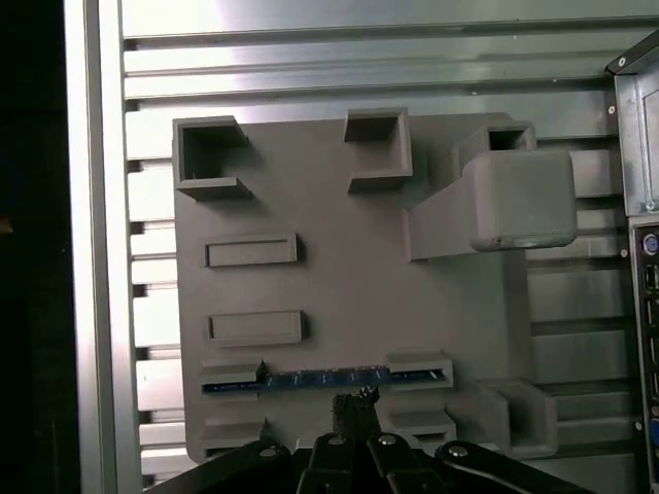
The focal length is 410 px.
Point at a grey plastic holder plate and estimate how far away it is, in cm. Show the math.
Location: (299, 278)
Edge pixels: (180, 295), (525, 279)
Size in pixels = √((525 - 180)² + (295 - 279)²) = 345 px
Physical size ≈ 21.7 cm
Depth = focal length · physical size / size in pixels = 410 · 21.7 / 345 = 25.8 cm
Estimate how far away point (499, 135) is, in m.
0.23
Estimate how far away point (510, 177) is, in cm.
11.6
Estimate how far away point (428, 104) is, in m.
0.27
